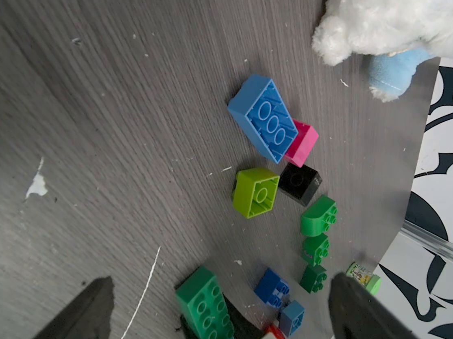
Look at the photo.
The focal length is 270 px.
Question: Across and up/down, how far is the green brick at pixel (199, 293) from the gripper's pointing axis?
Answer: It's 0.6 inches left and 4.5 inches down.

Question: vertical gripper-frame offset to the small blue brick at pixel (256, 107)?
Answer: Looks like 0.9 inches up.

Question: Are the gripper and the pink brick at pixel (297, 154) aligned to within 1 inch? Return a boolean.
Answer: False

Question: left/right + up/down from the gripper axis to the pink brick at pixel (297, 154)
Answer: Move the gripper 2.6 inches right and 0.9 inches down.

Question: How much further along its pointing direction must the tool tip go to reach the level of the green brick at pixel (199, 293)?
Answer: Roughly 3.2 inches ahead of the tips.

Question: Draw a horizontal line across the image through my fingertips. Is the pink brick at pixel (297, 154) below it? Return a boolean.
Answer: False.

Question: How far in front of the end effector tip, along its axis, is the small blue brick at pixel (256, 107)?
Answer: Around 4.6 inches to go.

